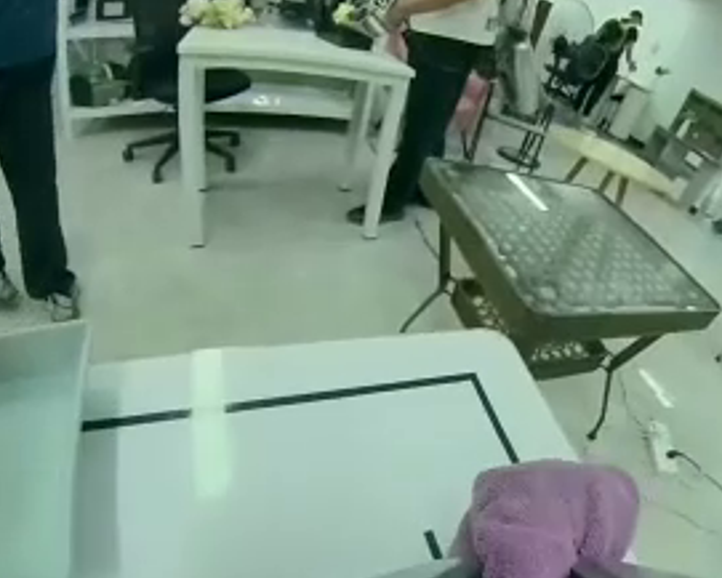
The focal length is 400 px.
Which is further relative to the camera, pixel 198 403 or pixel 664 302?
pixel 664 302

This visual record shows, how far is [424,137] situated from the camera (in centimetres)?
186.9

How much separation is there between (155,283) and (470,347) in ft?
5.11

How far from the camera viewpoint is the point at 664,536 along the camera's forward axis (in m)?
0.86

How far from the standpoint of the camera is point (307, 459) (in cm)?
24.0

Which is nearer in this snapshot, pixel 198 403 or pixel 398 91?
pixel 198 403

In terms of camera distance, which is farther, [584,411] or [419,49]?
[419,49]

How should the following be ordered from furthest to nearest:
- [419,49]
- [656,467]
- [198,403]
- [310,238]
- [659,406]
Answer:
[310,238] → [419,49] → [659,406] → [656,467] → [198,403]

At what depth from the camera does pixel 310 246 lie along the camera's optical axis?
190.1 cm

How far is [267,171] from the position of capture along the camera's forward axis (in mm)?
2467

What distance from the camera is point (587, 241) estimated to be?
2.823 ft

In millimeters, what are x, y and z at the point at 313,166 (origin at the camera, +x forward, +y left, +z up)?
(2604, 310, 742)

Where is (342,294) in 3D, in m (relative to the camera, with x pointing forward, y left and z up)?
(1.663, 0.074, -0.020)

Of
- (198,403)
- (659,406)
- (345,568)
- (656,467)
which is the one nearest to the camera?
(345,568)

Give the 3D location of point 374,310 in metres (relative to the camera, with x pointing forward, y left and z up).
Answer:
(1.603, -0.048, -0.081)

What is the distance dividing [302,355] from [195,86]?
1.52 metres

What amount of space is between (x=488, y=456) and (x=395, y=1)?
5.613ft

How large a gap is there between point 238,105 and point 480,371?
3.08 meters

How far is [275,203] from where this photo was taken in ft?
7.14

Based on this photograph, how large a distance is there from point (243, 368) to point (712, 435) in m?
1.85

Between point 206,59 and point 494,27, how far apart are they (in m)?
1.07

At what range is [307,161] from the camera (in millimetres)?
2655

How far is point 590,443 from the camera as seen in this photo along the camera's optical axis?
1.15 metres
